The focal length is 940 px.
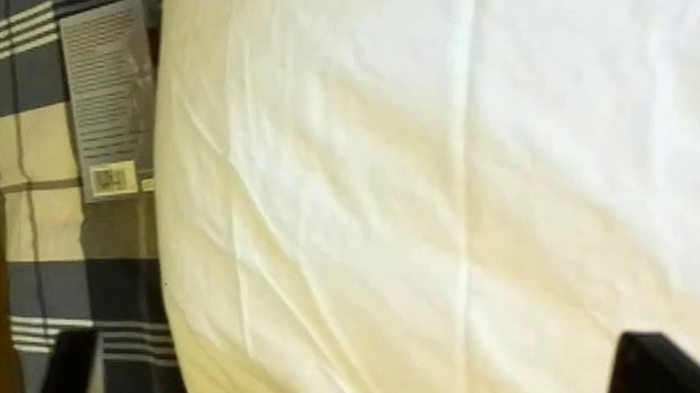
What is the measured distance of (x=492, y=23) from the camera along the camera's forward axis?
592mm

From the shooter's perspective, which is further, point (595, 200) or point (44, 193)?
point (44, 193)

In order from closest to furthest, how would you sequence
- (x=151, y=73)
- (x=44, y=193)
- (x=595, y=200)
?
1. (x=595, y=200)
2. (x=151, y=73)
3. (x=44, y=193)

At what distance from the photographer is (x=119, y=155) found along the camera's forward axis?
858 millimetres

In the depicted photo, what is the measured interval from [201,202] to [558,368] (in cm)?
28.0

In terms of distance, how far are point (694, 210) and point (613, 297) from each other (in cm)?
6.6

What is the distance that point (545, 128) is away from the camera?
0.594 metres

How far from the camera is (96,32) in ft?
2.817

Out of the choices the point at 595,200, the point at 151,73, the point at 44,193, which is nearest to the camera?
the point at 595,200

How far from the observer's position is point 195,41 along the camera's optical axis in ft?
2.295

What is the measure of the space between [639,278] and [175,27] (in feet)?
1.226

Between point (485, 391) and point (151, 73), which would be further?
point (151, 73)

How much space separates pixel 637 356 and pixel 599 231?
42.7cm

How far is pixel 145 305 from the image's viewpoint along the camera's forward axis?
87.6 centimetres

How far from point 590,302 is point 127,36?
0.472 m

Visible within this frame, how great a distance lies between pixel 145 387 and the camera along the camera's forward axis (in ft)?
2.913

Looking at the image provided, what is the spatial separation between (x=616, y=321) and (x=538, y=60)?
159mm

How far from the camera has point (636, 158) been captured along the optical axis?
560 millimetres

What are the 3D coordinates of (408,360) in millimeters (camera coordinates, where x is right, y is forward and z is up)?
(38, 639, -110)

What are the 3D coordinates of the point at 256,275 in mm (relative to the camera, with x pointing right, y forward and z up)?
(-69, 690, -58)

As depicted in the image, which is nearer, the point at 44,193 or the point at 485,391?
the point at 485,391

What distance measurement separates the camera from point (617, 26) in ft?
1.857

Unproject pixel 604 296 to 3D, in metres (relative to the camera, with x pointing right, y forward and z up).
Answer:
(0.143, 0.574, -0.059)
